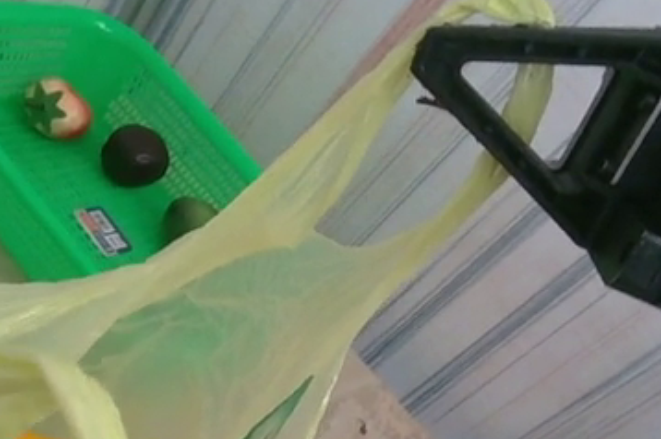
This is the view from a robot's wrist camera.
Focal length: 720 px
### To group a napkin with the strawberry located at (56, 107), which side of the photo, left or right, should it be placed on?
left

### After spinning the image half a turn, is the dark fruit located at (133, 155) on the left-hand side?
no

